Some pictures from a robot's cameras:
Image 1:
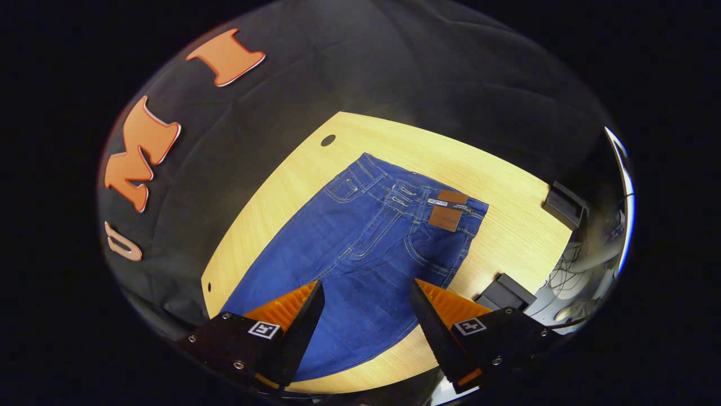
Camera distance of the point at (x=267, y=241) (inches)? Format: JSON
{"result_in": 15.9}
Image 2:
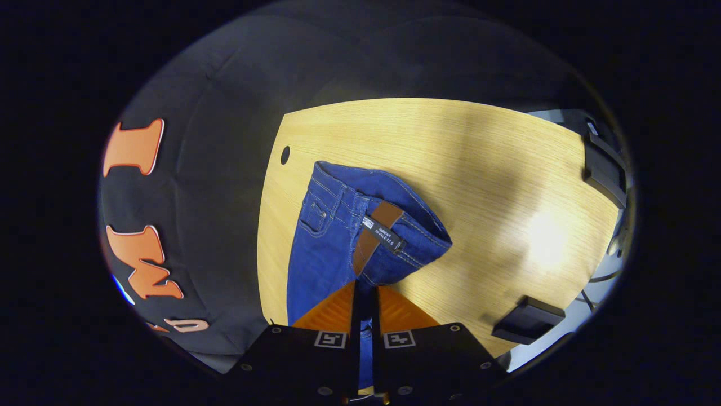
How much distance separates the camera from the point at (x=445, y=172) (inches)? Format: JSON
{"result_in": 6.2}
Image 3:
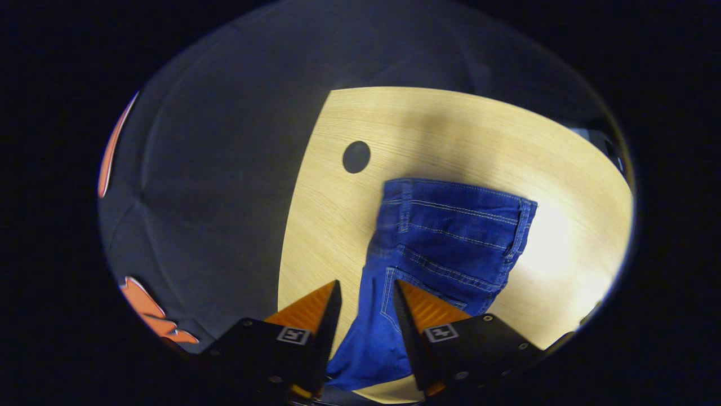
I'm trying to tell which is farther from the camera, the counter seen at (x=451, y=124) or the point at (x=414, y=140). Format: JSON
{"result": "point at (x=414, y=140)"}
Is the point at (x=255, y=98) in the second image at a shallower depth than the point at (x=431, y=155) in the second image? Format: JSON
{"result": false}
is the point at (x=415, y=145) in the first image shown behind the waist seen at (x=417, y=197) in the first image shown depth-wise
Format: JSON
{"result": true}
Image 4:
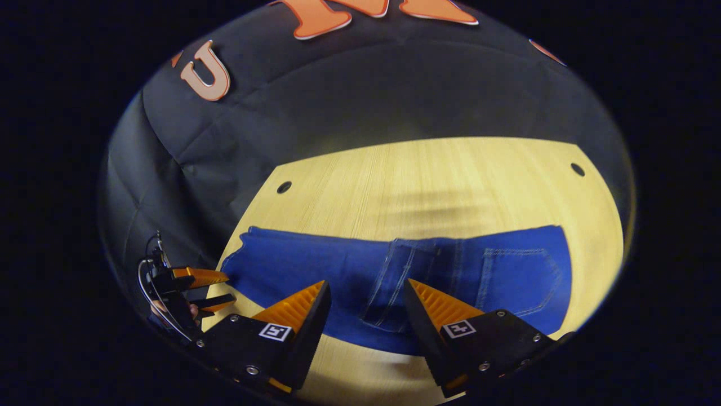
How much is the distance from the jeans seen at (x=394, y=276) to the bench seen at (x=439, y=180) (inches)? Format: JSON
{"result_in": 9.2}
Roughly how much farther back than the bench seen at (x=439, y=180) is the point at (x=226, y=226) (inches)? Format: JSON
{"result_in": 15.5}
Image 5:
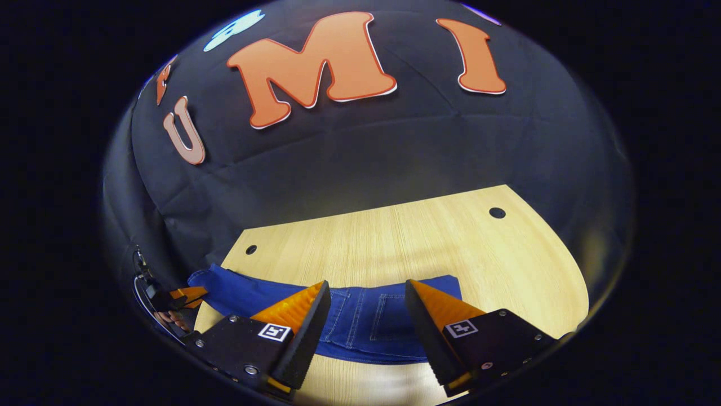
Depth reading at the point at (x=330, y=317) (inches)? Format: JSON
{"result_in": 11.4}
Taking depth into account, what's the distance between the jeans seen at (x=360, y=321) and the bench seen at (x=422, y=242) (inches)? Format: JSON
{"result_in": 10.1}
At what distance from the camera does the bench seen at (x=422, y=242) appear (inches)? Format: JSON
{"result_in": 16.7}
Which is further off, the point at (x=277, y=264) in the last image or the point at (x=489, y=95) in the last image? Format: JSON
{"result": "point at (x=277, y=264) in the last image"}
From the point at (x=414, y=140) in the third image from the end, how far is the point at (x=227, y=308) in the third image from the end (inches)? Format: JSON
{"result_in": 21.7}
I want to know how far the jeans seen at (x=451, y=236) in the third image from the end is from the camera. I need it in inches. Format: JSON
{"result_in": 7.1}
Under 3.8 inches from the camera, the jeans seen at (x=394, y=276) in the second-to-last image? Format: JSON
{"result": false}
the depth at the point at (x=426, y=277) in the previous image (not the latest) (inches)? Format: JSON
{"result_in": 8.4}
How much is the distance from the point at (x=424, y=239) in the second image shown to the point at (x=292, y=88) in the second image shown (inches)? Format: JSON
{"result_in": 22.9}
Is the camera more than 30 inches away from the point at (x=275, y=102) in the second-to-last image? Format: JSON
{"result": false}
